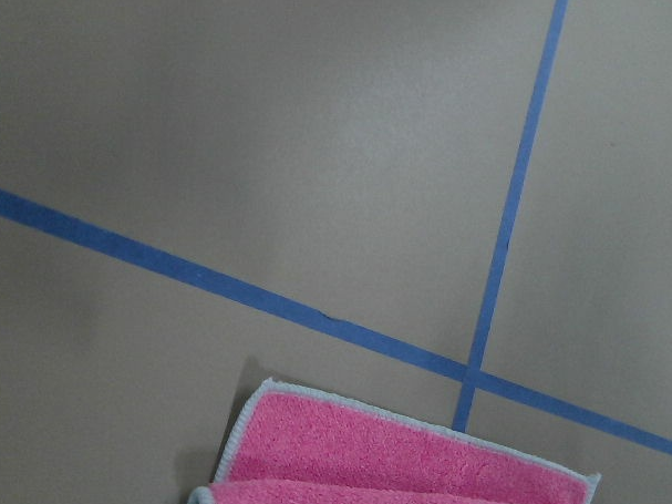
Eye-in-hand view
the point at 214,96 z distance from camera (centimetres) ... 24.9
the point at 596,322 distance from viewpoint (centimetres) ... 34.6
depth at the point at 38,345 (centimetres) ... 21.1
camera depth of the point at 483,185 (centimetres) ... 31.4
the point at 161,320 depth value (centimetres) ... 23.2
